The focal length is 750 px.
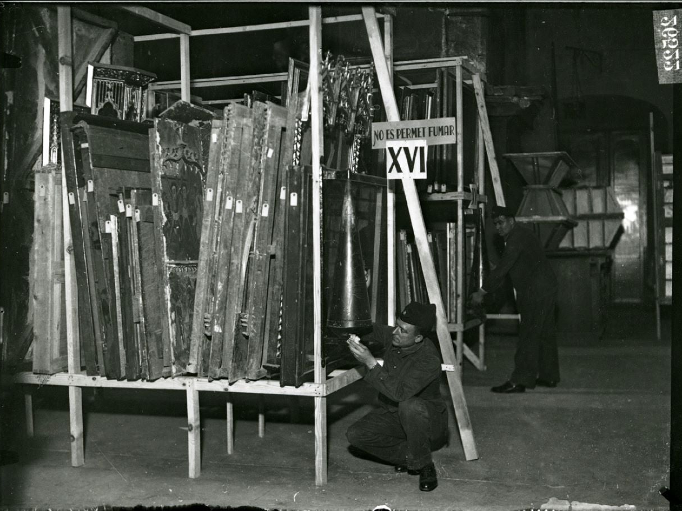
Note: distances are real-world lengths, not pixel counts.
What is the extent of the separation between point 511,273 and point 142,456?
14.0ft

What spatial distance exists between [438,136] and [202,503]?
8.42 ft

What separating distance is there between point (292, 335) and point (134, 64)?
3700mm

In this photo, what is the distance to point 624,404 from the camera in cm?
674

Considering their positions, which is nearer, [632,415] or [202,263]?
[202,263]

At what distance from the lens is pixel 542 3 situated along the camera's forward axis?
3564 mm

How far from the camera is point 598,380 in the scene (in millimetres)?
7887

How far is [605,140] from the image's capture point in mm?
13105

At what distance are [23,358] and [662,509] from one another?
4353mm

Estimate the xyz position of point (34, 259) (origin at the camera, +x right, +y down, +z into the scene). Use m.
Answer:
(-2.16, 0.03, 5.29)

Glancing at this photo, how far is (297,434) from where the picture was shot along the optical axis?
229 inches

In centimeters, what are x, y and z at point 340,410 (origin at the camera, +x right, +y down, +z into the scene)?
(0, 138, 672)

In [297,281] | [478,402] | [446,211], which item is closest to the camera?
[297,281]

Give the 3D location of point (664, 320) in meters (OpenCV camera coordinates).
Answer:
(5.35, 1.08, 12.41)

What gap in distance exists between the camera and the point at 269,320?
461cm

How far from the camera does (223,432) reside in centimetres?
590

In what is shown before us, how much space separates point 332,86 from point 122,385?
235 cm

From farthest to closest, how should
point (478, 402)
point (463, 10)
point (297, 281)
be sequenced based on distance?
point (463, 10) > point (478, 402) > point (297, 281)

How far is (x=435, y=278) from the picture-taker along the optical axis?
4.92 metres

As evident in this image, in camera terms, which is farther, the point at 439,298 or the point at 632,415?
the point at 632,415

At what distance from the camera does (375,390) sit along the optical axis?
7569 millimetres

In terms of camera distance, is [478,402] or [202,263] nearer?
[202,263]

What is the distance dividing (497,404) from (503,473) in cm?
213
